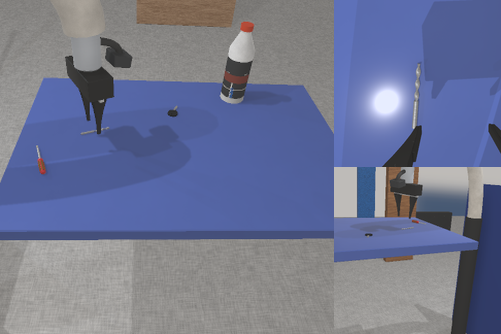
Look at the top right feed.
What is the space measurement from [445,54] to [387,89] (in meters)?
0.067

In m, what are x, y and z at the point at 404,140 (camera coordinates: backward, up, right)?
(-0.186, -0.061, -0.013)

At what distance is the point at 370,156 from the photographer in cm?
19.4

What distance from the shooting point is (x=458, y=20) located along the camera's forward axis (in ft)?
0.496

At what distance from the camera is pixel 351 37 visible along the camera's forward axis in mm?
163

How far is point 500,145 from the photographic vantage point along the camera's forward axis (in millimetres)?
103

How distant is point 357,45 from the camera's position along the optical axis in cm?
16.5

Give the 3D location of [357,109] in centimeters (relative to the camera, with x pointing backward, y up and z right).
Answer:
(-18.1, -2.6, -5.9)

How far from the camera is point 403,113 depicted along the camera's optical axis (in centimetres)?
17.8

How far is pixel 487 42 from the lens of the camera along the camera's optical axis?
0.154 m

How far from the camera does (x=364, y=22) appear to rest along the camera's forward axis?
6.26 inches

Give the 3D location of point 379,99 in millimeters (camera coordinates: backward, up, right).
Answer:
(-176, -16, -37)

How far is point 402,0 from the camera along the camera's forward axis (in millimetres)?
152
